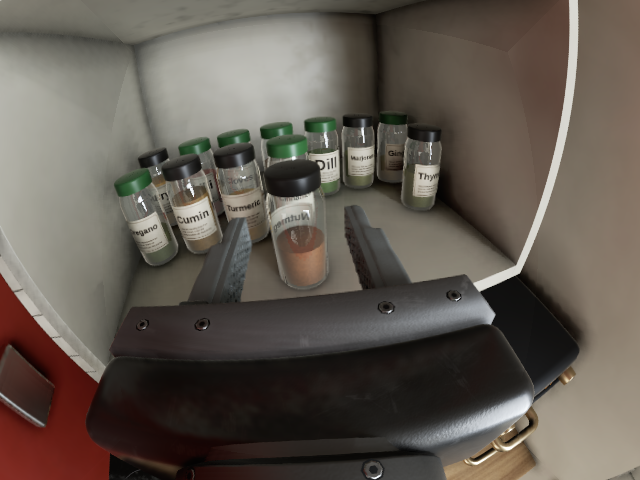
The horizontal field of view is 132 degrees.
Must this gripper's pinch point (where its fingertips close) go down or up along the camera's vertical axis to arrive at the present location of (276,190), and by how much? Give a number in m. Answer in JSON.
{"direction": "up", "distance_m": 0.023}

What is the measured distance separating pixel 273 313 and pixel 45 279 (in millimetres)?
167

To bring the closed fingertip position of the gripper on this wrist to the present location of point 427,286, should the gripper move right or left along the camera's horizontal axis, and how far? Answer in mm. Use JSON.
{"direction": "right", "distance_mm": 45}

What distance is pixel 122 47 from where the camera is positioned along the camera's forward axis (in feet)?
0.76

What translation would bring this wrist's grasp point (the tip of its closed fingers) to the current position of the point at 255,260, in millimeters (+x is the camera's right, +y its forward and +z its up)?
(-46, 92, -27)

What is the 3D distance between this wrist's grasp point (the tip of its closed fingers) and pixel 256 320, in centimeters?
9.7

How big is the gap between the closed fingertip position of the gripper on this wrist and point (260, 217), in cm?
11.3

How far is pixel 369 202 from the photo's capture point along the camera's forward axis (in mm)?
330

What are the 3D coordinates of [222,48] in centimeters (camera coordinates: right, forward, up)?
(-13.9, 31.3, 27.2)

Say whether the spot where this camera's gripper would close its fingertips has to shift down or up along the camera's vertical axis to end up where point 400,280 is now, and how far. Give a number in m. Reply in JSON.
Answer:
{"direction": "down", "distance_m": 0.023}

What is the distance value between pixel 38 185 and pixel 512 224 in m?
0.38

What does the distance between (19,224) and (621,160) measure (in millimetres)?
655

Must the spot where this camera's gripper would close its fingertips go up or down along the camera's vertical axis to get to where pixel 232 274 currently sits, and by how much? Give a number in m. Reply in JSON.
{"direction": "down", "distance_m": 0.023}

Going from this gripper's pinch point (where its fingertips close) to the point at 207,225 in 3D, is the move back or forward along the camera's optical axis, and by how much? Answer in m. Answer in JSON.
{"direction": "forward", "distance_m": 0.092}

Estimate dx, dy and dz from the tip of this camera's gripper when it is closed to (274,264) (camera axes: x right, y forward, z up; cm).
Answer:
(-2.7, 8.5, -3.0)

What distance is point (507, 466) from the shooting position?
423 millimetres

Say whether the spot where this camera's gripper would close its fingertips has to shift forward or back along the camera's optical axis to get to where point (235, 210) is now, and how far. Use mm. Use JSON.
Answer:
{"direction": "forward", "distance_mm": 88}

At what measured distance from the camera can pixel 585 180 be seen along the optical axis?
305 mm

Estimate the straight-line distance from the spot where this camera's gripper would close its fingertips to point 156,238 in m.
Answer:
0.17

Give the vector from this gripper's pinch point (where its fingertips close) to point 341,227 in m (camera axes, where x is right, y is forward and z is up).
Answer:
(0.036, 0.127, 0.005)
